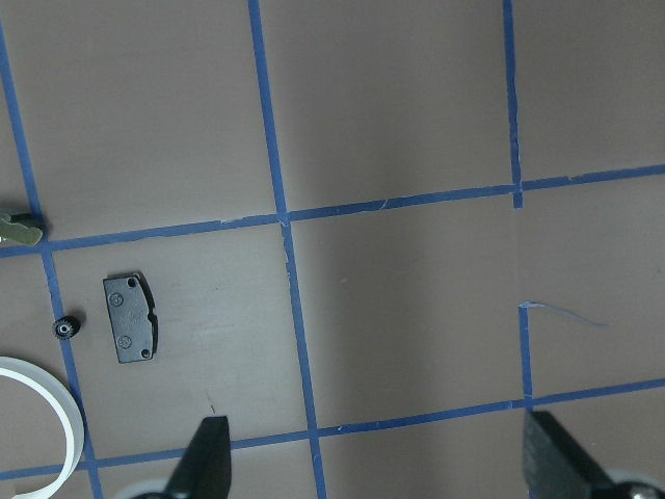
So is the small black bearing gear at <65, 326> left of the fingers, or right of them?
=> left
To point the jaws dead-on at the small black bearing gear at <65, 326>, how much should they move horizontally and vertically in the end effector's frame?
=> 0.281 meters to the left / 0.053 meters down
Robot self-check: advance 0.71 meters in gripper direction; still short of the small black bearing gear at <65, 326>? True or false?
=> false
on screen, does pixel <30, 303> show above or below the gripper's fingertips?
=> above
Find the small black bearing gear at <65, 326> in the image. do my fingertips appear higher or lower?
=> lower
